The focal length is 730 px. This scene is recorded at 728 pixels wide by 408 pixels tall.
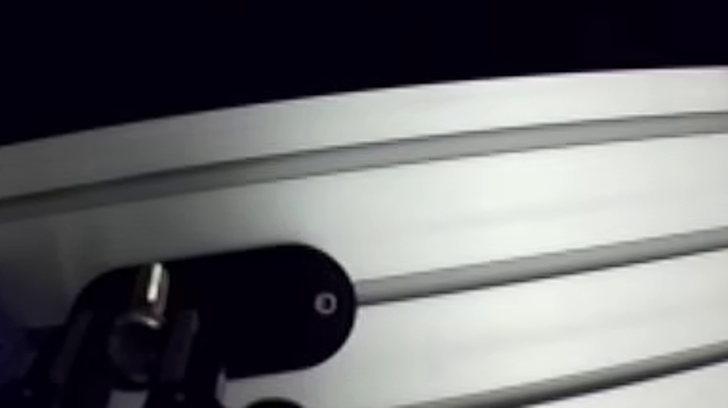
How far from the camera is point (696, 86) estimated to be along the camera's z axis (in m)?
0.293

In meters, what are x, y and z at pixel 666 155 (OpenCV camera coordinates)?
(0.128, -0.022, 0.290)

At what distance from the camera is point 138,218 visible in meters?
0.258

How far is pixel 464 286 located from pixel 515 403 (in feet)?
0.174

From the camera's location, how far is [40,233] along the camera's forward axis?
0.252m

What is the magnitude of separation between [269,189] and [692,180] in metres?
0.179

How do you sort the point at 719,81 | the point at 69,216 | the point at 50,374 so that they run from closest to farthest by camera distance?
the point at 50,374 → the point at 69,216 → the point at 719,81

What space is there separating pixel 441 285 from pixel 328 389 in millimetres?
58

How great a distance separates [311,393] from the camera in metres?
0.267

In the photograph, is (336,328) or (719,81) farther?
(719,81)

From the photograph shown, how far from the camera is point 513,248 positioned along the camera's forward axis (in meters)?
0.279

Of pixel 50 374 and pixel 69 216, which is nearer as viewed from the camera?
pixel 50 374

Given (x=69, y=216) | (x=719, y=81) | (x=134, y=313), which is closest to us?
(x=134, y=313)

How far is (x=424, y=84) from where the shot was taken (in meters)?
0.276

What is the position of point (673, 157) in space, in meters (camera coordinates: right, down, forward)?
(0.132, -0.022, 0.291)

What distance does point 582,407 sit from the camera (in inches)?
11.21

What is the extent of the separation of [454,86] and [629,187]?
0.084 m

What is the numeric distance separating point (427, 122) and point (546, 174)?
2.02 inches

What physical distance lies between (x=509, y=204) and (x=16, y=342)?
0.634 ft

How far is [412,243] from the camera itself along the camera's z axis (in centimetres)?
27.3

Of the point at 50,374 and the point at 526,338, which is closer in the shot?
the point at 50,374

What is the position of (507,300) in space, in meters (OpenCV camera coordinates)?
(0.056, 0.036, 0.279)

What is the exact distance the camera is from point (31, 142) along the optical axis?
25.3cm
